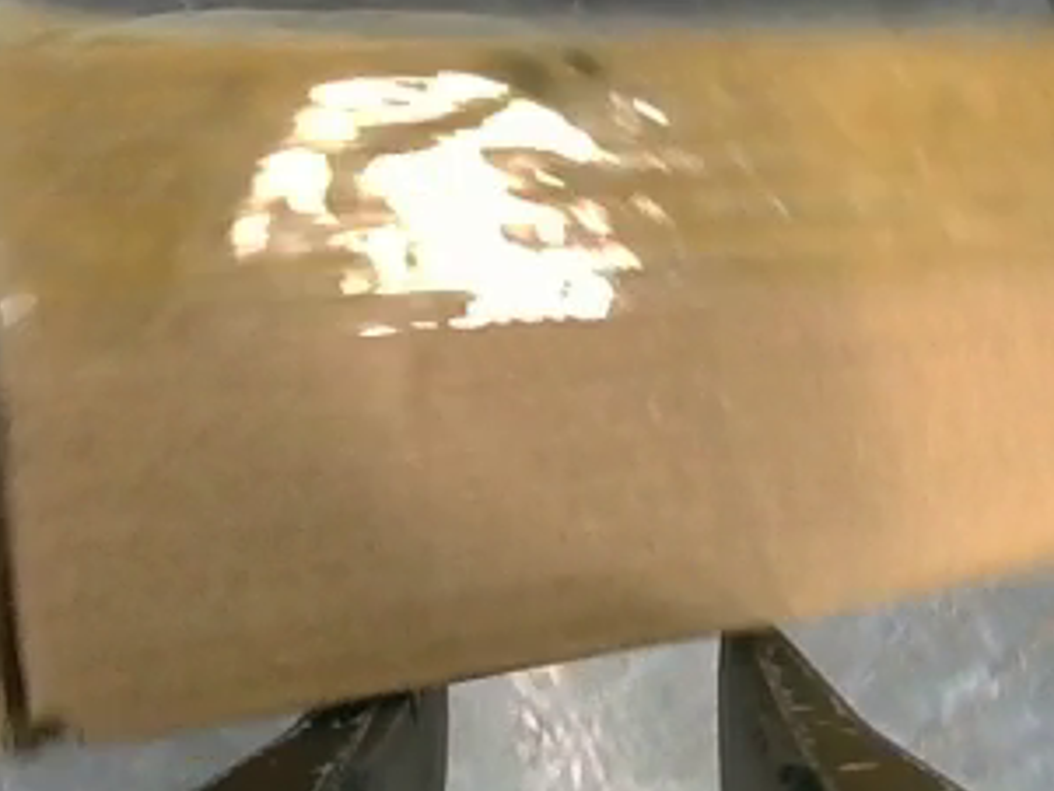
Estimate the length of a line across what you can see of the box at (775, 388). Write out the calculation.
Real size: about 5.2 cm
Edges: (775, 26), (775, 621)
Size in pixels = 621 - 26 = 595 px
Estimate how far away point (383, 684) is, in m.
0.112
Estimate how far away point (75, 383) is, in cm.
9.9
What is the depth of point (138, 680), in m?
0.105
